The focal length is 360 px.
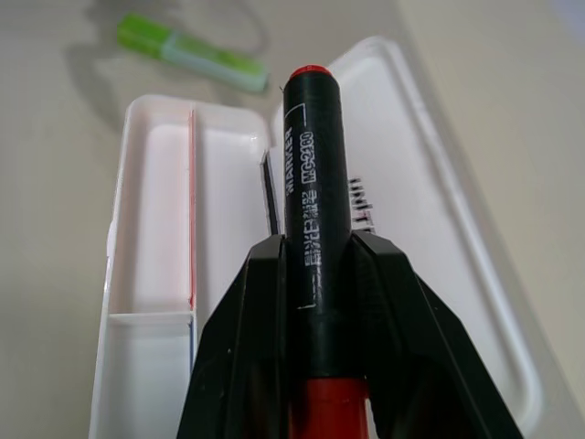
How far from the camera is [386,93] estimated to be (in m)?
0.186

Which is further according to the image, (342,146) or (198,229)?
(198,229)

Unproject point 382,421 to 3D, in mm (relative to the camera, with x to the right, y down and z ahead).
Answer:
(18, 38, 67)

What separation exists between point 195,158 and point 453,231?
149 mm

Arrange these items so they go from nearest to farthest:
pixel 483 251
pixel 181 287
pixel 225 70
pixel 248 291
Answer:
pixel 248 291 < pixel 483 251 < pixel 181 287 < pixel 225 70

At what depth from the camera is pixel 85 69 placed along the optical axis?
0.782ft

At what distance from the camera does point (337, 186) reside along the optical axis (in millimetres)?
95

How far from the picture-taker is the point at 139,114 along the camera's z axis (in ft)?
0.717

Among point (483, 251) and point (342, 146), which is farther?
point (483, 251)

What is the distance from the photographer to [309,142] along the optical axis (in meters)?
0.099

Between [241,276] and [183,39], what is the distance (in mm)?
243

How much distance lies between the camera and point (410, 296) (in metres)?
0.066

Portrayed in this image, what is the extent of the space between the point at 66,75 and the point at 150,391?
0.204 meters

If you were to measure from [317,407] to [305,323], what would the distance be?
0.055 ft

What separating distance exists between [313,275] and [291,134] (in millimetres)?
42

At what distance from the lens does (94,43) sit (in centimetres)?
25.2

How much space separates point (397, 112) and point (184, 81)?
16.1 cm

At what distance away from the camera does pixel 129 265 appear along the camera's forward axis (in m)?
0.178

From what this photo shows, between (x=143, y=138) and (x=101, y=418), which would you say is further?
(x=143, y=138)

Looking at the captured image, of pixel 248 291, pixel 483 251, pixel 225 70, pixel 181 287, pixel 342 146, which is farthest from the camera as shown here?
pixel 225 70

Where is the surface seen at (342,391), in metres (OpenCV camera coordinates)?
(0.011, 0.035, 0.074)

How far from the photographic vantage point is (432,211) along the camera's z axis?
0.512 feet

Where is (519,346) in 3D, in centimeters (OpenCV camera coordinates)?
(8.2, 4.5, 12.6)
